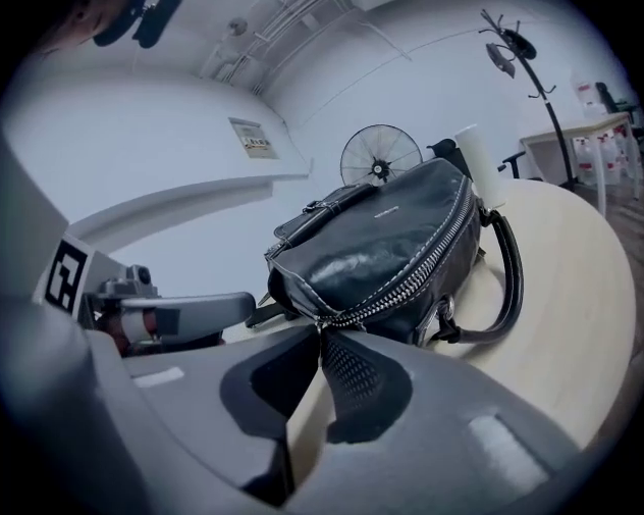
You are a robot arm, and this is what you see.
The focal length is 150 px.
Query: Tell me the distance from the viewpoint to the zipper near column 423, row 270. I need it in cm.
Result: 8.9 centimetres.
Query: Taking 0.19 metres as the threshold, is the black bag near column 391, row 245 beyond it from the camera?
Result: No.
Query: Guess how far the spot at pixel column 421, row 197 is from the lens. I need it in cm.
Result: 13.4 centimetres.
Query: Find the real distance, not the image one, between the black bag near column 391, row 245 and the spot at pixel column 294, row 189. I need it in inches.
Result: 67.0 inches.
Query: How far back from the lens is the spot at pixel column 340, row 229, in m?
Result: 0.151 metres.
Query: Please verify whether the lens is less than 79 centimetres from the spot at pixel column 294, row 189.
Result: No.
